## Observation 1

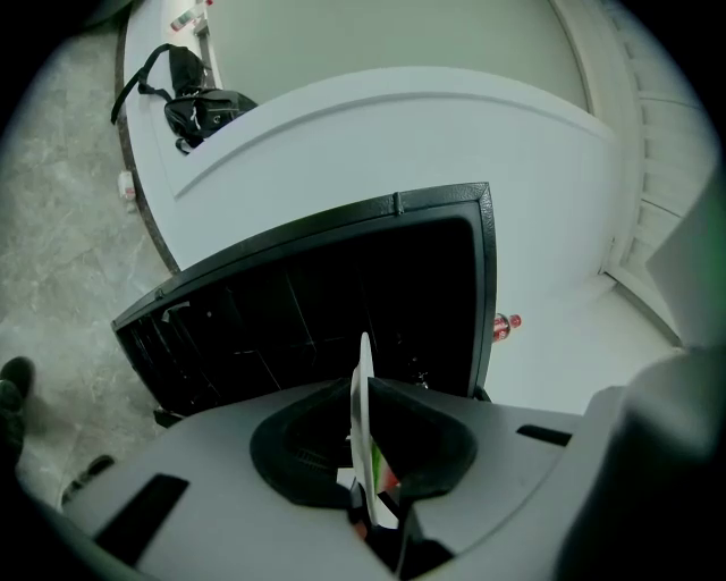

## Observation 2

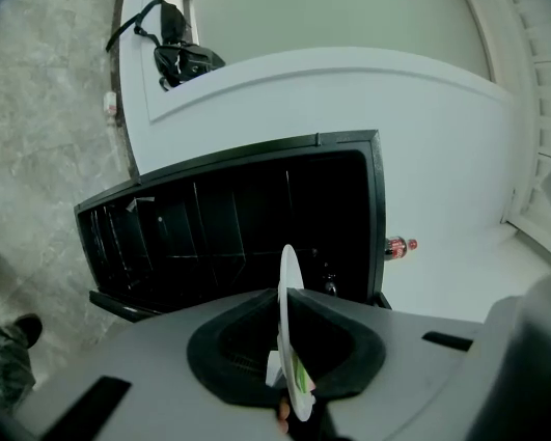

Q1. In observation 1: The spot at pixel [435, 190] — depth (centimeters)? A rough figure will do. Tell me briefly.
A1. The distance between the lens and the spot at pixel [435, 190] is 14cm.

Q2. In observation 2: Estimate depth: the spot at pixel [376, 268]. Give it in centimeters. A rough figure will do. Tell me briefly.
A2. The distance from the camera to the spot at pixel [376, 268] is 24cm.

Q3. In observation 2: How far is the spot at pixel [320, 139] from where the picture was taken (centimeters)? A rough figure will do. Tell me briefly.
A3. The spot at pixel [320, 139] appears at a camera distance of 21cm.

